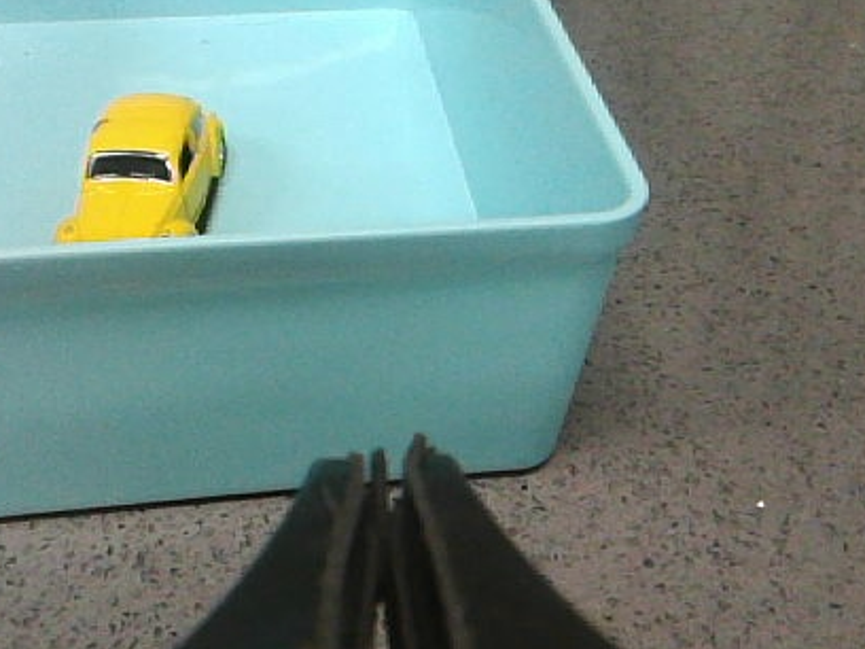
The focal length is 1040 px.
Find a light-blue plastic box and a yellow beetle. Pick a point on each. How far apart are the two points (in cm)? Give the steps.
Light-blue plastic box: at (433, 191), depth ≈ 41.4 cm
Yellow beetle: at (155, 145), depth ≈ 36.6 cm
Difference across the image ≈ 10.1 cm
Depth difference = 41.4 - 36.6 = 4.8 cm
Distance = √(difference across the image² + depth difference²) = √(10.1² + 4.8²) = 11.2 cm
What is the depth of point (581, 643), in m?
0.078
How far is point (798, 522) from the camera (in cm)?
29.8
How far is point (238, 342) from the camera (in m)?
0.254
